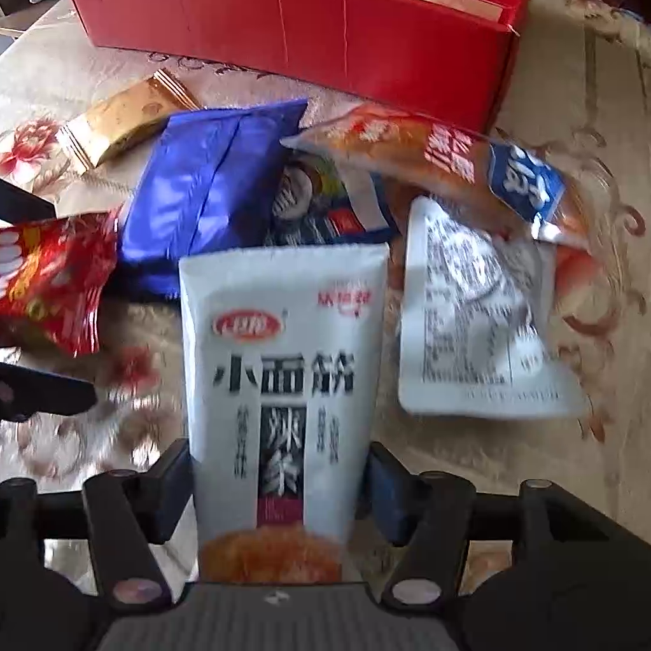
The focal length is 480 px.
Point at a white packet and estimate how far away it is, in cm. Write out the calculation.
Pixel: (282, 344)
Edge pixels: (283, 247), (290, 524)
Size in the image = sqrt((290 - 283)^2 + (524 - 247)^2) = 277 px
True size ≈ 7.7 cm
Distance from the camera = focal length * true size / size in the image = 480 * 7.7 / 277 = 13.3 cm
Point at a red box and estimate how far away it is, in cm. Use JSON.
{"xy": [304, 20], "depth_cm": 19.7}
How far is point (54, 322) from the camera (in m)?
0.18
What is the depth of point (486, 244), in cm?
15.2
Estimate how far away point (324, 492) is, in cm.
12.2
